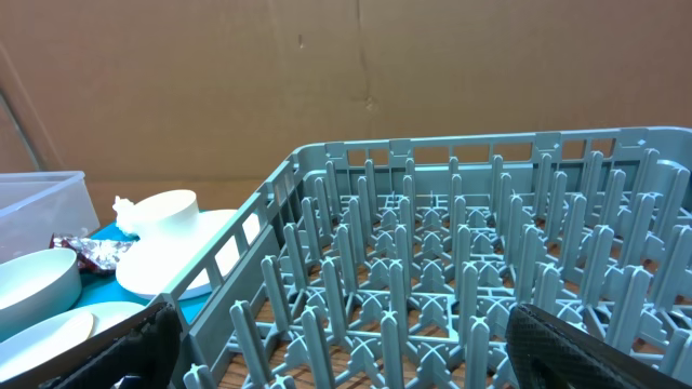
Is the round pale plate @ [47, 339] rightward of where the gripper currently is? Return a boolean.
false
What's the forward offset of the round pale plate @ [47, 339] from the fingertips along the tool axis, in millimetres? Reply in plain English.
Looks like 179 mm.
